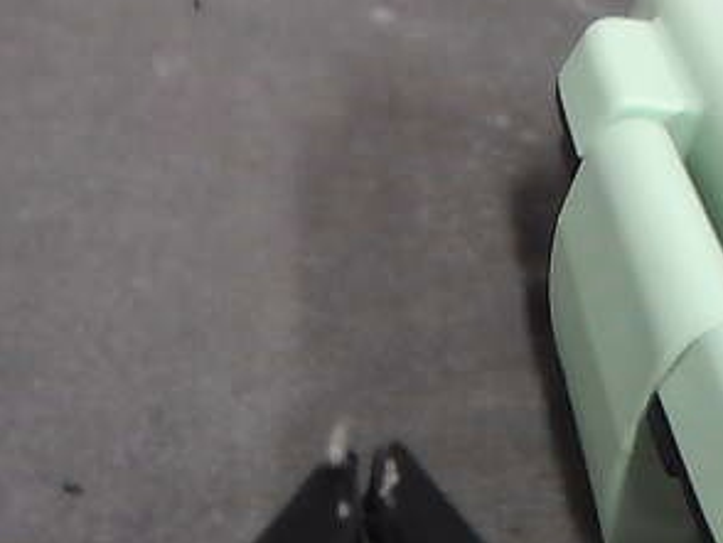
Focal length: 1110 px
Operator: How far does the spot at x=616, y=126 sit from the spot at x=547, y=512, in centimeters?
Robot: 9.3 centimeters
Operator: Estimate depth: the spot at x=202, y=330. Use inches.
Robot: 11.4 inches
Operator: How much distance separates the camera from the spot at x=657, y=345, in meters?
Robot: 0.215 meters
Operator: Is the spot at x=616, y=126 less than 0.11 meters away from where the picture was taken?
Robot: no
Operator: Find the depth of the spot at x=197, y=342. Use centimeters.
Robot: 28.7 centimeters
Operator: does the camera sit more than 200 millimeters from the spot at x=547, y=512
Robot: yes
